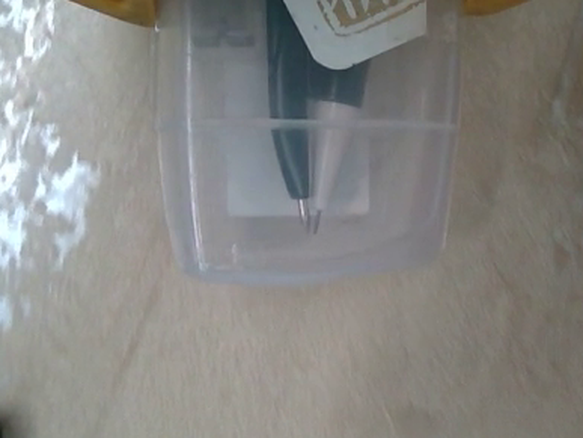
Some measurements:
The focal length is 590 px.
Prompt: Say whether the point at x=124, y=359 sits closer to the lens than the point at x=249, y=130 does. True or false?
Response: false

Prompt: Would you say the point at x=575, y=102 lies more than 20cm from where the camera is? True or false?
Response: false

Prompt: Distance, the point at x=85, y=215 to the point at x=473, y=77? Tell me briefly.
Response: About 8cm apart.

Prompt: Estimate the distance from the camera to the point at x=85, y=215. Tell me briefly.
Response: Approximately 11cm.

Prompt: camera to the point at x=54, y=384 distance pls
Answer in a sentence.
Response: The point at x=54, y=384 sits about 12cm away.

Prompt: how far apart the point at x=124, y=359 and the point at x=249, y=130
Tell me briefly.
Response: 5cm or so.

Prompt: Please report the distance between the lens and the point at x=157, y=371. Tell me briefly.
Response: About 11cm from the camera.

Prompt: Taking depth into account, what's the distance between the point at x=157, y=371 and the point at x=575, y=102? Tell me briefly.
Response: Approximately 9cm.

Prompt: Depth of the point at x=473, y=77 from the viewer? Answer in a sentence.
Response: I'd estimate 11cm.

